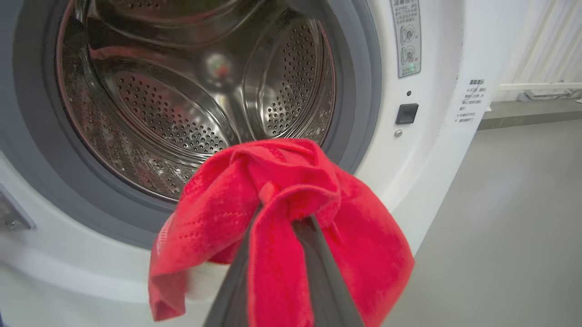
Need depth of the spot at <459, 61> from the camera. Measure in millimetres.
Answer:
194 mm
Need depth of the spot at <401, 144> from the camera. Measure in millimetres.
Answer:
258 mm
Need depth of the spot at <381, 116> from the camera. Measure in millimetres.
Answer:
238 mm
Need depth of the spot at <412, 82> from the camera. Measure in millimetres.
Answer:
217 mm
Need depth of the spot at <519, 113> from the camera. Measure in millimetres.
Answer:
1280 mm
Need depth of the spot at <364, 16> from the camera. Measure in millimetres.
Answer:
178 mm
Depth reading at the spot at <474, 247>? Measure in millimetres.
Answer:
677 mm
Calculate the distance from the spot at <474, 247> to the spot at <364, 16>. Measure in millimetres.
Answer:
806 mm
